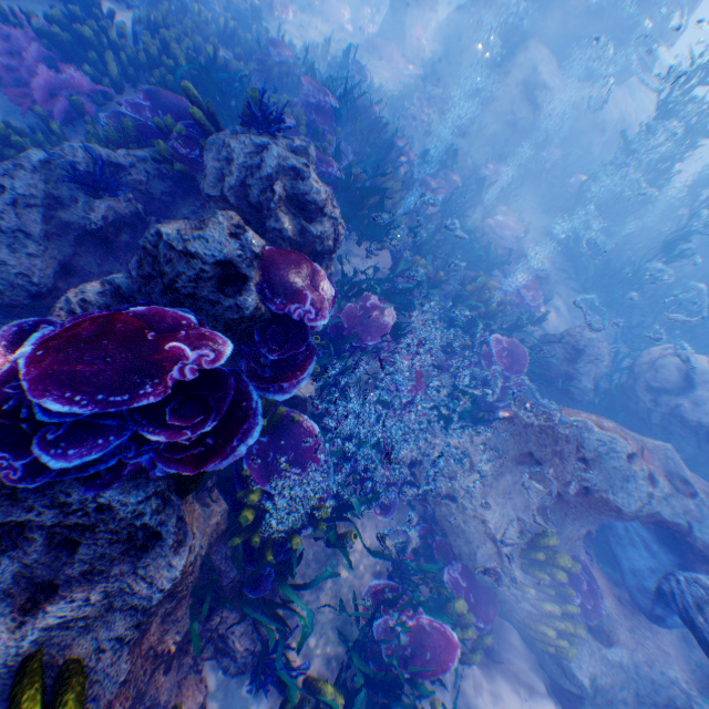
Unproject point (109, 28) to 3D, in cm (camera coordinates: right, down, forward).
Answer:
(-442, -588, 639)

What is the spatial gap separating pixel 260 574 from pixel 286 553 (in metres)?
0.35

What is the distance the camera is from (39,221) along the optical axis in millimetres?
3898

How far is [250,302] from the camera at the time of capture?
116 inches

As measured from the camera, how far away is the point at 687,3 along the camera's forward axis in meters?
12.8

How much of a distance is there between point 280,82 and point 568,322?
35.5ft

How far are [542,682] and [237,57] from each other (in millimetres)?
13377

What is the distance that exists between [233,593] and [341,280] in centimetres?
481

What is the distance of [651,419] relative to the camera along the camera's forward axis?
841 cm

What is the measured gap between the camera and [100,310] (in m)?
3.04

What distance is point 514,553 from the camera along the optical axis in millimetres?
5449

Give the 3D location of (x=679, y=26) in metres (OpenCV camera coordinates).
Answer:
(12.23, -12.36, 13.34)

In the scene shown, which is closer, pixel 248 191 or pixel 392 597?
pixel 248 191

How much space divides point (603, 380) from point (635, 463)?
580cm

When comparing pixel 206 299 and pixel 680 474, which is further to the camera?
pixel 680 474

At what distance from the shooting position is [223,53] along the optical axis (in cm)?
941

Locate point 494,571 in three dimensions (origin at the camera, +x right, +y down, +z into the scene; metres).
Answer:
(2.16, 3.35, 5.48)

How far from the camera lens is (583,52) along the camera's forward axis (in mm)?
14578

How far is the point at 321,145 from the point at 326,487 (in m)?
6.71

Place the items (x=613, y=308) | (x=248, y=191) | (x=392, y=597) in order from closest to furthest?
1. (x=248, y=191)
2. (x=392, y=597)
3. (x=613, y=308)

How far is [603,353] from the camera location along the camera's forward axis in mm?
8969

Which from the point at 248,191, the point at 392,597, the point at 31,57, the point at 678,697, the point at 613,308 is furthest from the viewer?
the point at 613,308

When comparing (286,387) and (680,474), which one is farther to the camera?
(680,474)
